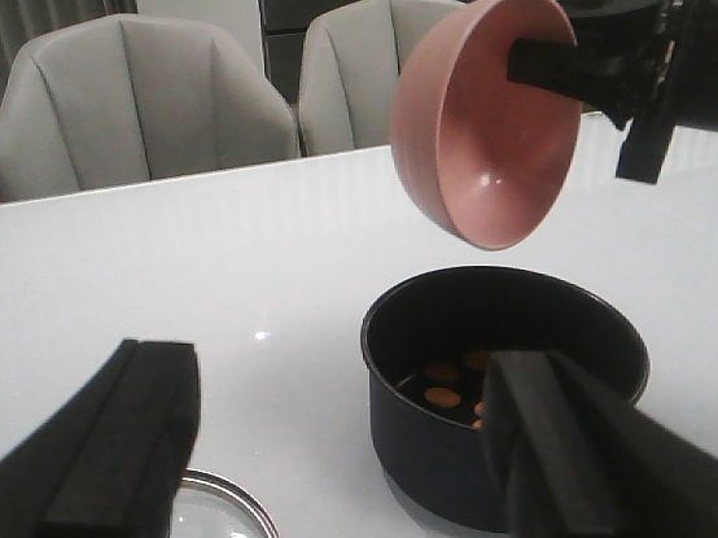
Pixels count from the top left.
Which lies at a shorter distance from the camera: the surface at (171,55) or the surface at (407,222)?
surface at (407,222)
Looking at this photo, what's the depth of the surface at (179,57)? Answer in centimetres. A rough figure will do. Just the number.
108
For this image, is the camera closer to the surface at (11,105) or not, when compared with the surface at (644,367)? Reply YES or NO.
NO
quick q: the surface at (421,20) farther from cam than the surface at (583,516)? Reply YES or NO.
YES
Distance between the surface at (421,20) and the surface at (644,367) please
Answer in centimetres. A rough figure will do. Just the number.
101
